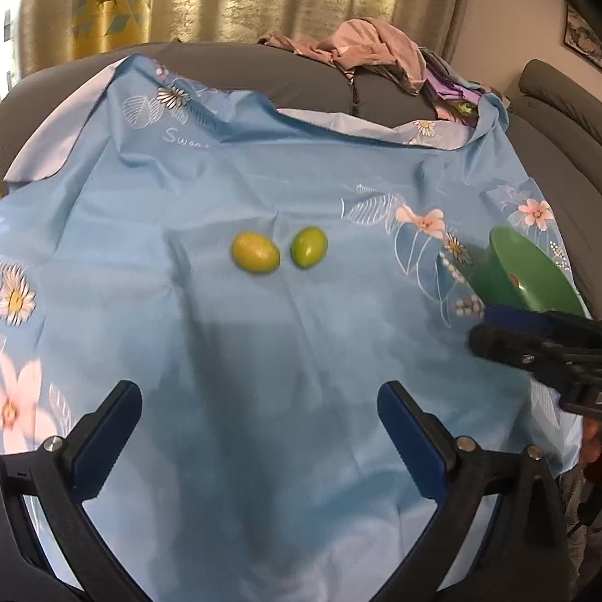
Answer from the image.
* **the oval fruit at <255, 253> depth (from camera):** 24 cm
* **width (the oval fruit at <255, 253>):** 4 cm
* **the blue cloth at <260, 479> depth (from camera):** 15 cm
